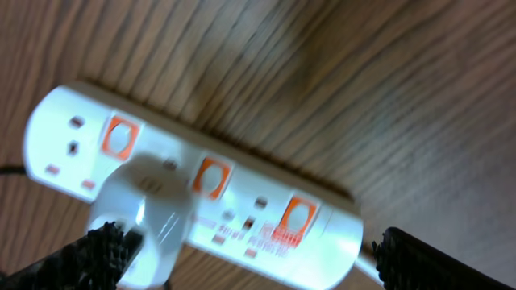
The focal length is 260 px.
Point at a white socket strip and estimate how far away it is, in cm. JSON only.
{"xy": [275, 224], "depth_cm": 15.3}
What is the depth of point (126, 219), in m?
0.119
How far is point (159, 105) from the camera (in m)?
0.156
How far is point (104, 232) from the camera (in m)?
0.083
